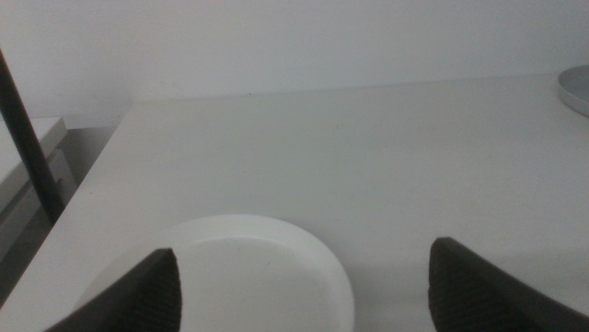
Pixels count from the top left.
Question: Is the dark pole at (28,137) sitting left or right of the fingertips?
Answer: Left for the dark pole at (28,137).

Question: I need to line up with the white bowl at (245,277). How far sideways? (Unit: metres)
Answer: 0.041 metres left, approximately.

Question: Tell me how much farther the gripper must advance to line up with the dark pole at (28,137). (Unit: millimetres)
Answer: Estimated 270 millimetres.

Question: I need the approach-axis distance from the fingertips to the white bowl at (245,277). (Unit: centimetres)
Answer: Approximately 15.9 centimetres.

